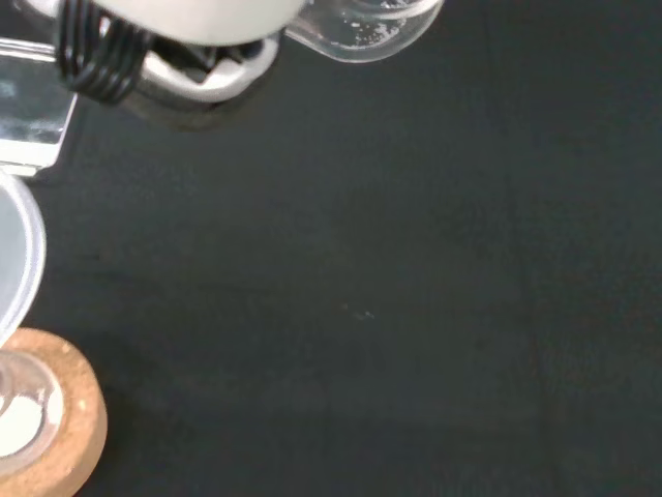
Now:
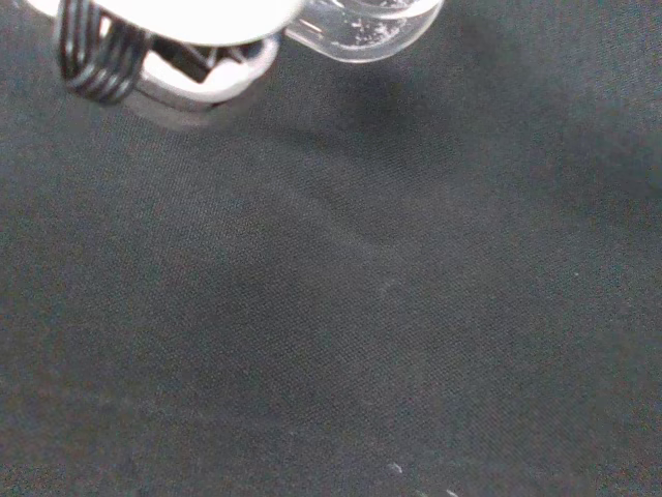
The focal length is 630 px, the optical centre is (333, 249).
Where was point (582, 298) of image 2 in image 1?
[419, 241]
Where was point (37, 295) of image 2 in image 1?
[198, 255]
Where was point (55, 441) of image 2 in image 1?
[215, 304]
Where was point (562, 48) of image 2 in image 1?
[402, 144]
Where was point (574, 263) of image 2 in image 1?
[414, 229]
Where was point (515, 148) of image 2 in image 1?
[385, 186]
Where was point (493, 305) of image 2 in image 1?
[382, 247]
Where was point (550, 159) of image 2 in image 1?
[401, 190]
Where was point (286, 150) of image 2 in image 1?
[288, 194]
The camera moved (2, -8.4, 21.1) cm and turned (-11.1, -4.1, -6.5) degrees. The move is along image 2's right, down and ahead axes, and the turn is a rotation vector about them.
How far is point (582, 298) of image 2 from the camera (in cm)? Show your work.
Match in image 1: (419, 241)
Lens distortion: small
With the camera's turn undone = (419, 241) rotated by (11.1, 4.1, 6.5) degrees = (475, 129)
Parallax in y = 129 - 298 = -169 px
Pixels from centre = 129 - 249 = -120 px
Depth = (focal length × move down - pixels from centre × move ahead) / parallax = (630 × (-8.4) - (-120) × 21.1) / (-169) = (-5292 - (-2532)) / (-169) = -2760 / (-169) = 16.3 cm
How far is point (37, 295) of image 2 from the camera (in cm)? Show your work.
Match in image 1: (198, 255)
Lens distortion: small
With the camera's turn undone = (198, 255) rotated by (11.1, 4.1, 6.5) degrees = (250, 120)
Parallax in x = 250 - 37 = 213 px
Pixels from centre = 250 - 333 = -83 px
Depth = (focal length × move right - pixels from centre × move ahead) / parallax = (630 × 2 - (-83) × 21.1) / 213 = (1260 - (-1751.3)) / 213 = 3011.3 / 213 = 14.1 cm
